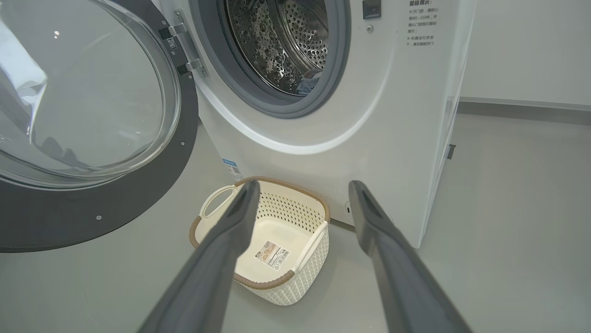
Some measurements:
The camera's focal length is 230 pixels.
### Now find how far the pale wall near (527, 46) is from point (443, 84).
0.683 meters

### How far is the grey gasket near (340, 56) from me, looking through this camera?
0.330 meters

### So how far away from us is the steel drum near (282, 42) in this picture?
0.725 meters

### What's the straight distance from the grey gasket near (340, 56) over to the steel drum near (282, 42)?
0.487 meters

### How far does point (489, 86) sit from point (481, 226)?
0.533 meters

